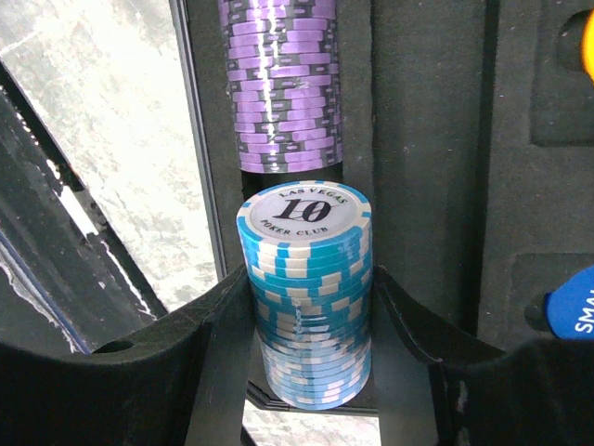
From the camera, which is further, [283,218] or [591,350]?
[283,218]

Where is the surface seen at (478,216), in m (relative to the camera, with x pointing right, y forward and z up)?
(0.071, 0.152, 0.002)

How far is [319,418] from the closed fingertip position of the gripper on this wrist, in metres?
0.159

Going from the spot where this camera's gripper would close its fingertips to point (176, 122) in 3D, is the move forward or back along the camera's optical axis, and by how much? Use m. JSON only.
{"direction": "forward", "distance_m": 0.063}

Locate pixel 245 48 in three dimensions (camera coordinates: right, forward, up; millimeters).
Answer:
(-16, 126, 54)

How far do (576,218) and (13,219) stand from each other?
29.5 cm

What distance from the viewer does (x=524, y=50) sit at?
0.121 meters

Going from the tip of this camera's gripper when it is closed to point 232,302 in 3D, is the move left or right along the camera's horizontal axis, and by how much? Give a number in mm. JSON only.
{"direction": "left", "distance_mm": 23}

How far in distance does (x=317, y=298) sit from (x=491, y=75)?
94mm

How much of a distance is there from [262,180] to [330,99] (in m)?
0.050

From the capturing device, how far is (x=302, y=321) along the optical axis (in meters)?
0.118

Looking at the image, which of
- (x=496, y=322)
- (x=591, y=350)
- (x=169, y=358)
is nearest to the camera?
(x=591, y=350)

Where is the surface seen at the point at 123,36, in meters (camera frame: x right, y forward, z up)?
(-0.084, 0.202, 0.091)

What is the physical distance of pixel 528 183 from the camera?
134 millimetres

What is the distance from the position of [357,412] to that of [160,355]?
0.146 metres

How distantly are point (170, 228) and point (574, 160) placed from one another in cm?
19.9

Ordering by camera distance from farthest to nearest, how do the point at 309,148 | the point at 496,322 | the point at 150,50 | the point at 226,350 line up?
the point at 150,50, the point at 496,322, the point at 309,148, the point at 226,350

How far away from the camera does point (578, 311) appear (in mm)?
164

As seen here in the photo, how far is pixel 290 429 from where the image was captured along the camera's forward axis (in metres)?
0.273

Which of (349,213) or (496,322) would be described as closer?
(349,213)

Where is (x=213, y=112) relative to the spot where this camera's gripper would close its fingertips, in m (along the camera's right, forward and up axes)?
(-0.037, 0.003, 0.059)

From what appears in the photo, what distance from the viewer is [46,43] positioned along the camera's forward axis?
0.212 metres

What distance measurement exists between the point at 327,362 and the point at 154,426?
70mm

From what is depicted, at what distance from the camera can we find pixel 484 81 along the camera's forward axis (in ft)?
0.455

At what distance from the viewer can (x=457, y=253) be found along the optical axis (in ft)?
0.558

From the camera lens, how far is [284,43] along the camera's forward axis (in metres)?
0.122

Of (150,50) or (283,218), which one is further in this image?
(150,50)
